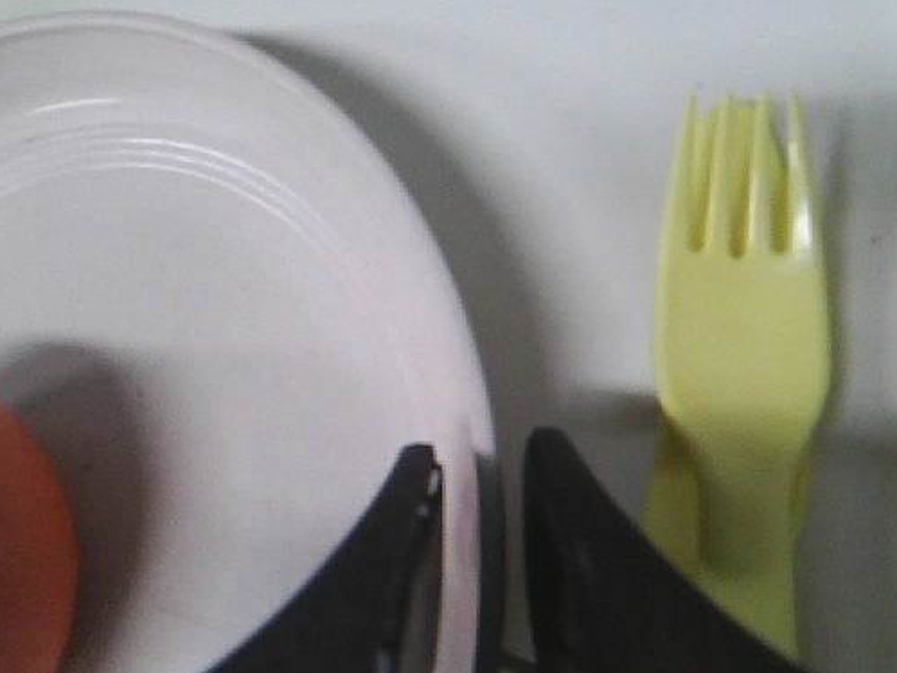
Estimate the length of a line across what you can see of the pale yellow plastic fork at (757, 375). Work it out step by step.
True size ≈ 2.4 cm
Edges: (654, 370), (830, 379)
Size in the image = sqrt((830 - 654)^2 + (379 - 370)^2) = 176 px
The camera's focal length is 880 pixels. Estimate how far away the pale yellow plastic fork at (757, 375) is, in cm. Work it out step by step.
Distance = focal length * true size / size in the image = 880 * 2.4 / 176 = 12.0 cm
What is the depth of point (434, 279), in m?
0.136
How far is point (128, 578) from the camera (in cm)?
15.1
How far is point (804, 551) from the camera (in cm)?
12.2
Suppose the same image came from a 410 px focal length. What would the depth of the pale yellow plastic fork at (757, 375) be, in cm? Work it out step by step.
Distance = focal length * true size / size in the image = 410 * 2.4 / 176 = 5.6 cm
